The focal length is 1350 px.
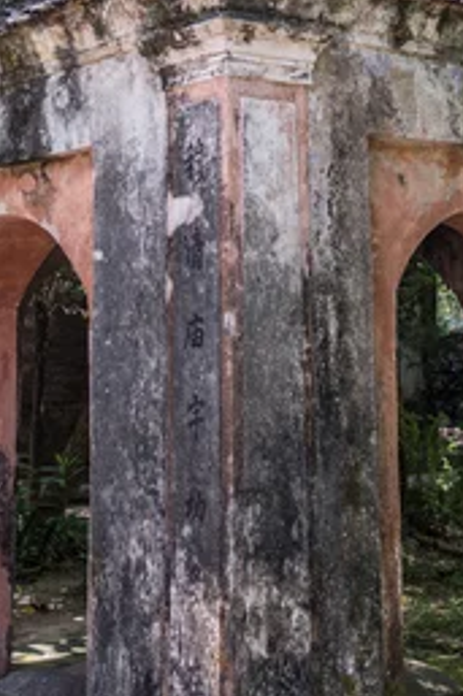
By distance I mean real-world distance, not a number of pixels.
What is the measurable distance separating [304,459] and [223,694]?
116 centimetres

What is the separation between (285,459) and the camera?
6.57m

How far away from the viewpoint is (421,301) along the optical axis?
1646cm

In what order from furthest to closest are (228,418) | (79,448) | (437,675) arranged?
(79,448) > (437,675) > (228,418)

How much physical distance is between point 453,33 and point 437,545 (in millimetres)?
9025

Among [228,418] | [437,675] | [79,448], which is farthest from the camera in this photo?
[79,448]

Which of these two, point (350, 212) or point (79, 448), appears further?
point (79, 448)

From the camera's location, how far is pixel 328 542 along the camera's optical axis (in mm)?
6693

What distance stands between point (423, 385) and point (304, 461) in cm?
1087

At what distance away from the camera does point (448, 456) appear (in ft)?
55.1

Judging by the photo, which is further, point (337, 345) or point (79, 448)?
point (79, 448)

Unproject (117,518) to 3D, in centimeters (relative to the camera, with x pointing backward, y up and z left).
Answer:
(-704, -87, 58)

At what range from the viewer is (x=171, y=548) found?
6.67 meters

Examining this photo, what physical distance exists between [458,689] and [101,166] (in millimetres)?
4607

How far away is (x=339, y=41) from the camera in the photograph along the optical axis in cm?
689

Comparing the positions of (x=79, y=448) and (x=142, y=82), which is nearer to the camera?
(x=142, y=82)

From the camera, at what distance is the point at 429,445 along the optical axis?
627 inches

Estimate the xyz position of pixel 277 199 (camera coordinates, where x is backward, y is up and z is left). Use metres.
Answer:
(-6.61, 0.73, -0.23)

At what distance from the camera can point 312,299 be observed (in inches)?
264

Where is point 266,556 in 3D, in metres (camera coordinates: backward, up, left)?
(-6.47, -0.98, -0.17)

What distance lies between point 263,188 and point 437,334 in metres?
11.2

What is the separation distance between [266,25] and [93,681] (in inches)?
136

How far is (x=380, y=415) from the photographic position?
7016 mm
